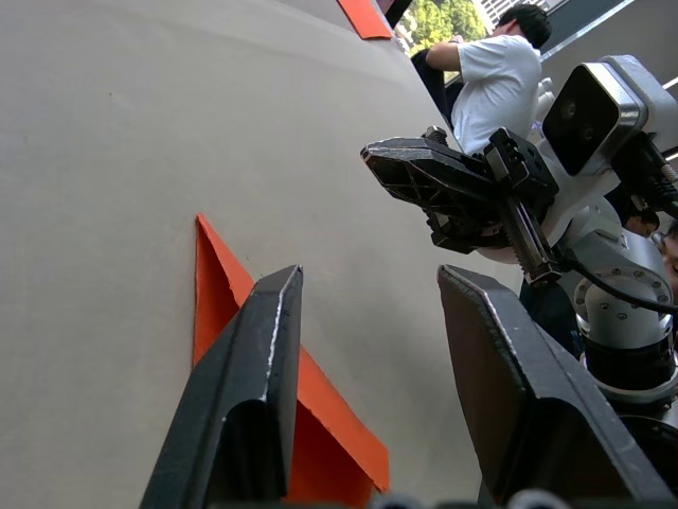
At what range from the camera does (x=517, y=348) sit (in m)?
0.066

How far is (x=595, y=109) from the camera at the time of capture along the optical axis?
18.3 cm

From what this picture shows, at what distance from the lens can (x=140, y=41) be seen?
0.245m

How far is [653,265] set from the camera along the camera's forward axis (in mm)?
265

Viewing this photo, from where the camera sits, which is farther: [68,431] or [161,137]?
[161,137]

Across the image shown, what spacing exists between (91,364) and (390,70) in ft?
1.977

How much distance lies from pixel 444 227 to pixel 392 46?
1.903 feet

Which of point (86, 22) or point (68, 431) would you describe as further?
point (86, 22)

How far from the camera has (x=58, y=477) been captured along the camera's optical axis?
0.428ft

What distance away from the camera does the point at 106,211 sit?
7.12 inches

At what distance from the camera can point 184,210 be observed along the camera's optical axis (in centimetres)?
21.2

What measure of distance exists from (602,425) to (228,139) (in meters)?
0.252

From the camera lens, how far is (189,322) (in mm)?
185

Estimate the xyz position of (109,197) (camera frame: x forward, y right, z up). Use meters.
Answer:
(0.185, -0.102, 0.025)

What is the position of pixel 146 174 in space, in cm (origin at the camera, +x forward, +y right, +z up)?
(20.5, -9.4, 3.9)

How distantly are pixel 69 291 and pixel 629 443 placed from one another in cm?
17.4

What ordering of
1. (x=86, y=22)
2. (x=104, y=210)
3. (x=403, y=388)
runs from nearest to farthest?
1. (x=104, y=210)
2. (x=86, y=22)
3. (x=403, y=388)
